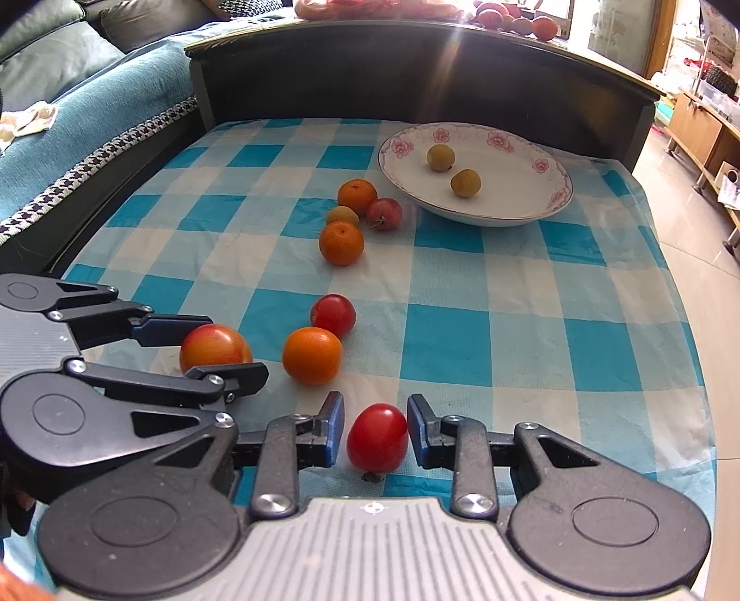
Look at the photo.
The answer for where the orange at 313,355 is vertically in the image relative to the reddish fruit at 385,213 is down.
The dark raised board at 416,79 is the target; the vertical direction the orange at 313,355 needs to travel in the image is up.
the on-screen vertical direction for getting the red tomato at 376,437 to the small yellowish fruit at 342,214 is up
toward the small yellowish fruit at 342,214, the camera-relative depth direction for the red tomato at 376,437: farther
Pushing the orange at 313,355 to the dark raised board at 416,79 moves it, in depth from the camera, farther
toward the red tomato at 376,437, the camera-relative depth direction for the reddish fruit at 385,213: closer
